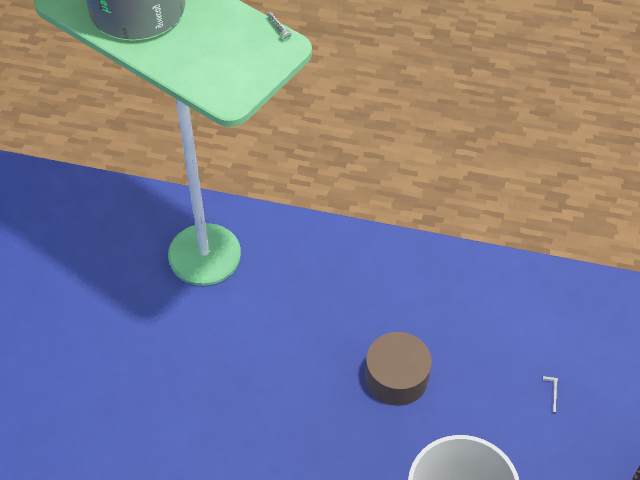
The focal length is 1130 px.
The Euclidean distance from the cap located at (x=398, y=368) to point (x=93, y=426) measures 0.250 m.
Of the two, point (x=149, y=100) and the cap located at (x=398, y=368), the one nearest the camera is the cap located at (x=398, y=368).
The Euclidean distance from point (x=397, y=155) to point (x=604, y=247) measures 0.380 m.
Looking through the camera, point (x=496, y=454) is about 0.808 m away.
